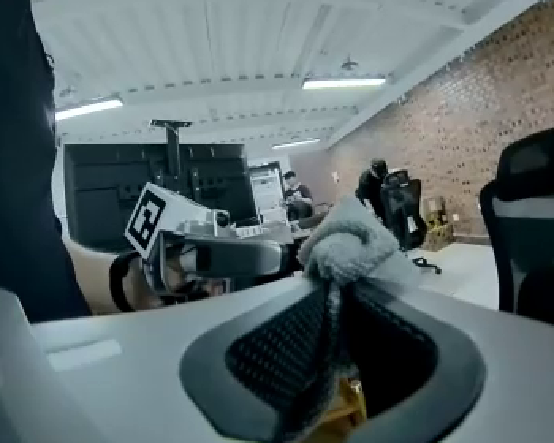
Ranking the point at <317, 32> and the point at <423, 54> by distance from the camera, which comes out farther?
Answer: The point at <423, 54>
Let me know whether the point at <214, 64> is farther from the camera than 100 centimetres. (yes/no)
Answer: Yes
Distance from camera: which is greater, the point at <466, 38> or the point at <455, 135>?
Answer: The point at <455, 135>
The point at <519, 75>: less than 90 centimetres from camera? (yes/no)
Answer: No
Can you tell how far the point at <483, 11> is from the camera? A rough figure will do. Say it as you would aloud.
Answer: One hundred twenty-seven centimetres
What is the true 3D distance from the point at <483, 11> to the point at <519, 75>? A rough figure will do. Say it as you would aloud.
Answer: Eighty-eight centimetres
